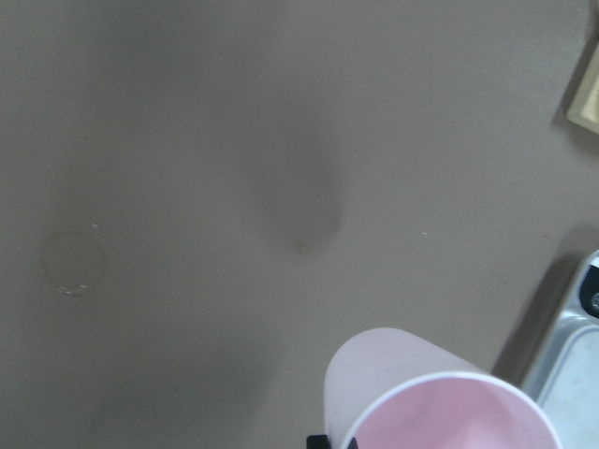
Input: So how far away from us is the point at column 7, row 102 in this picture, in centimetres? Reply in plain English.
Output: In camera coordinates, the point at column 7, row 102 has a depth of 28.7 cm.
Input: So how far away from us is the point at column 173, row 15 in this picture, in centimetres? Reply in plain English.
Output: In camera coordinates, the point at column 173, row 15 has a depth of 28.4 cm.
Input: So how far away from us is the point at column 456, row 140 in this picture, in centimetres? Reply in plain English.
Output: In camera coordinates, the point at column 456, row 140 has a depth of 30.3 cm.
